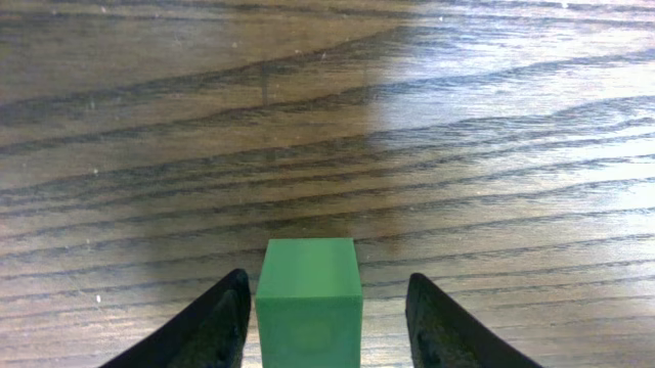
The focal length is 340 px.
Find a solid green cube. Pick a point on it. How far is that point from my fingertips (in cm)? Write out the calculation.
Where the fingertips would meet: at (329, 286), depth ≈ 9.8 cm
Solid green cube: at (308, 301), depth ≈ 7.7 cm
Ahead = object depth - fingertip depth = 7.7 - 9.8 = -2.1 cm
Right of the fingertips ≈ -0.5 cm
Down from the fingertips ≈ -0.3 cm
Straight-line distance = √(ahead² + right² + down²) = √((-2.1)² + (-0.5)² + (-0.3)²) = 2.2 cm
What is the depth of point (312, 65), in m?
0.083
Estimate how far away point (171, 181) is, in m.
0.094
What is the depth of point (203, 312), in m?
0.077
